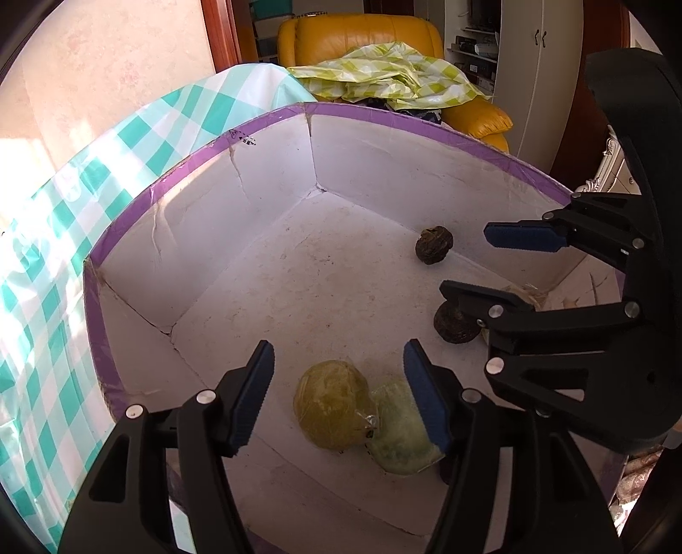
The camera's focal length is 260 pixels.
<question>From the pale green wrapped fruit at pixel (x=403, y=439), how far is the yellow-green fruit at pixel (x=330, y=405)?
Options: 0.008m | 0.014m | 0.046m | 0.026m</question>
<answer>0.046m</answer>
<question>Distance from the surface at (x=229, y=359) to the surface at (x=177, y=139)?
Options: 0.173m | 0.787m | 1.680m | 0.368m</question>
<answer>0.368m</answer>
<question>Between the pale green wrapped fruit at pixel (x=403, y=439) and the surface at (x=229, y=359), which is further from where the shot was taken?
Options: the surface at (x=229, y=359) | the pale green wrapped fruit at pixel (x=403, y=439)</question>
<answer>the surface at (x=229, y=359)</answer>
<question>Is the surface at (x=177, y=95) at a shallower depth than the yellow-green fruit at pixel (x=330, y=405)?
Options: No | Yes</question>
<answer>No</answer>
